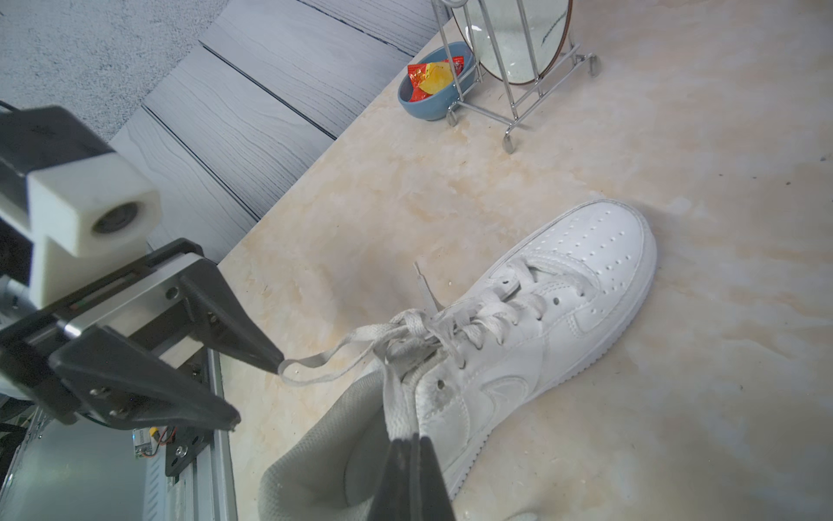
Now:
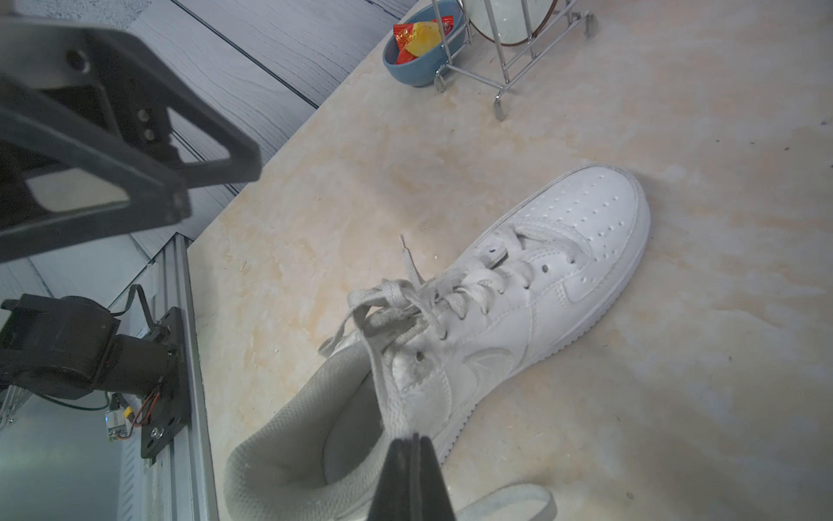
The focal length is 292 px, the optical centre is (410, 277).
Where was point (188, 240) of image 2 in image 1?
[212, 263]
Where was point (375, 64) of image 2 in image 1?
[389, 99]
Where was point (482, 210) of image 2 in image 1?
[494, 239]
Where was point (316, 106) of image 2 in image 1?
[335, 137]
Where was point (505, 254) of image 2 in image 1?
[518, 286]
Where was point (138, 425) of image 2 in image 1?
[163, 443]
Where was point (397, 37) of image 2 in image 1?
[411, 76]
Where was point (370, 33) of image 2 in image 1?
[385, 70]
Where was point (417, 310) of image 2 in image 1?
[436, 340]
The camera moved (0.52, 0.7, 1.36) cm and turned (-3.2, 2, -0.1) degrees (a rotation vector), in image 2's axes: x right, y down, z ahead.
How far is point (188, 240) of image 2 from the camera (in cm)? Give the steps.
Same point in image 1: (212, 263)
Lens distortion: small
Without the rotation = (212, 263) rotated by (3.2, -2, 0.1) degrees = (196, 246)
Parallax in x = 196 - 188 = 8 px, too small to triangulate
Estimated depth: about 57.7 cm
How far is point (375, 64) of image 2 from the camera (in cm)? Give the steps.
Same point in image 1: (389, 99)
Lens distortion: small, but non-square pixels can throw off triangulation
Estimated depth: about 49.6 cm
